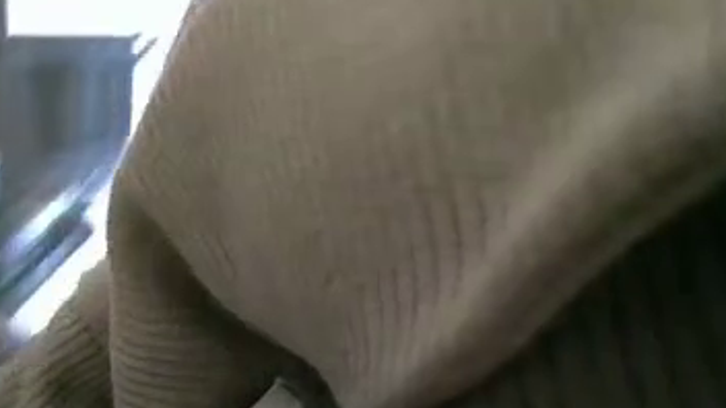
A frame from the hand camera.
Q1. what depth is point column 351, row 217 at
Report lengths in inches. Leave out the unit.
A1. 2.8

Q2. Point column 318, row 194 and point column 351, row 217: distance? Report lengths in inches. Leave out the unit.
A2. 0.2

Q3. Can you tell if point column 215, row 170 is more than 2.2 inches away from the camera?
A3. Yes.

Q4. distance from point column 190, row 192 to point column 361, row 190? Report lengths in inches. Leave out the unit.
A4. 1.2

Q5. How far apart, point to point, are point column 215, row 170 and point column 335, row 262? Report lengths in inches. Leave out the unit.
A5. 0.9

Q6. What's the camera's distance to point column 190, row 192? Report lengths in inches. Leave out the unit.
A6. 3.5

Q7. Need depth of point column 188, row 124 from the camera. Report lengths in inches. Leave out the unit.
A7. 3.5

Q8. How far away does point column 318, row 194 sit from the point where this was shot? Report lengths in inches. Leave out the unit.
A8. 2.9

